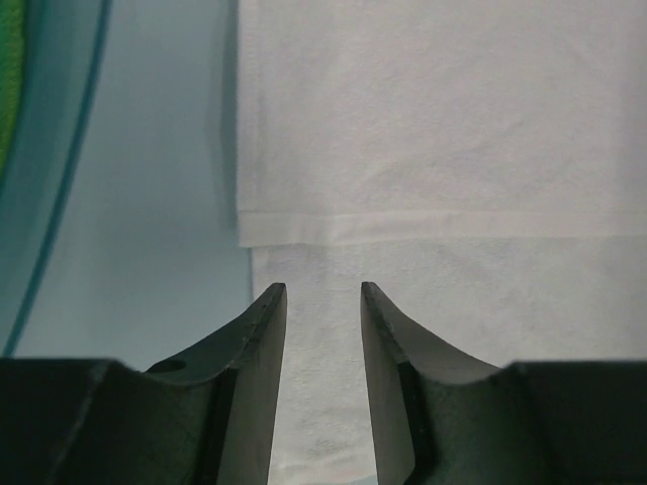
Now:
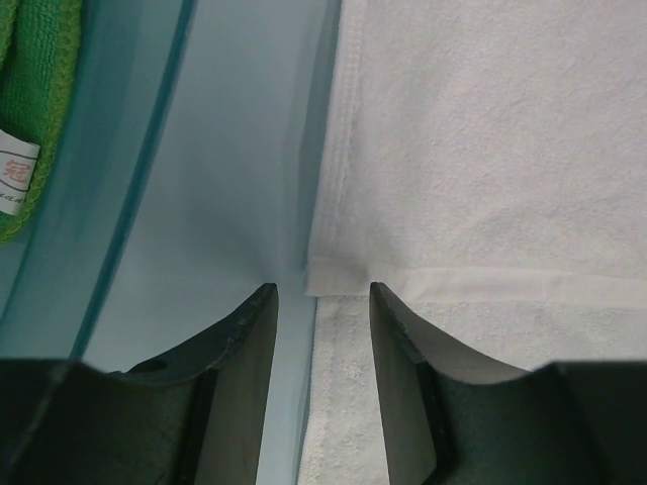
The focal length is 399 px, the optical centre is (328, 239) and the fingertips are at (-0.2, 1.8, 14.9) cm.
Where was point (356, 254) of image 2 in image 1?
[276, 208]
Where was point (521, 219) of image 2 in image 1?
[409, 169]
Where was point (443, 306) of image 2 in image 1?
[358, 248]
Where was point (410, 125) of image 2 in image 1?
[306, 101]
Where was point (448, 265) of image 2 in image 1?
[355, 211]
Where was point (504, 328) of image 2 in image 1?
[413, 263]
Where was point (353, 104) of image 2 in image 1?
[256, 87]
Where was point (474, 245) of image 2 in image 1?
[374, 193]
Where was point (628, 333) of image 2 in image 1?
[515, 259]
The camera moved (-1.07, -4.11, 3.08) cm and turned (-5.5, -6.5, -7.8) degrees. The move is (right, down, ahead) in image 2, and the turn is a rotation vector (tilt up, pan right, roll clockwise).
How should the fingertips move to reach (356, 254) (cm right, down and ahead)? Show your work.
Same point in image 1: (276, 208)
Lens distortion: small
Corrected for the turn = (276, 208) rotated by (5.5, 6.5, 7.8) degrees = (328, 166)
Disparity in y = 166 - 254 = -88 px
Pixels from centre = 166 - 239 = -73 px
Depth = (focal length * move down - pixels from centre * move ahead) / disparity = (399 * (-4.11) - (-73) * 3.08) / (-88) = (-1639.89 - (-224.84)) / (-88) = -1415.05 / (-88) = 16.1 cm
Right of the camera = (x - centre x) * depth / focal length = (356 - 328) * 16.1 / 399 = 1.1 cm
Down from the camera = (y - centre y) * depth / focal length = (254 - 239) * 16.1 / 399 = 0.6 cm
From the fingertips = (right, down, depth) - fingertips = (1.1, 0.6, 16.1) - (-0.2, 1.8, 14.9) = (1.3, -1.2, 1.2) cm
Between the fingers? no
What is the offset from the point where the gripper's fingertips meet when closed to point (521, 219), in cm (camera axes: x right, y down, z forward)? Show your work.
Same point in image 1: (409, 169)
Lens distortion: small
Corrected for the turn = (409, 169) rotated by (5.5, 6.5, 7.8) degrees = (472, 141)
Disparity in y = 141 - 219 = -78 px
Pixels from centre = 141 - 239 = -98 px
Depth = (focal length * move down - pixels from centre * move ahead) / disparity = (399 * (-4.11) - (-98) * 3.08) / (-78) = (-1639.89 - (-301.84)) / (-78) = -1338.05 / (-78) = 17.2 cm
Right of the camera = (x - centre x) * depth / focal length = (521 - 328) * 17.2 / 399 = 8.3 cm
Down from the camera = (y - centre y) * depth / focal length = (219 - 239) * 17.2 / 399 = -0.9 cm
From the fingertips = (right, down, depth) - fingertips = (8.3, -0.9, 17.2) - (-0.2, 1.8, 14.9) = (8.5, -2.7, 2.3) cm
Between the fingers? no
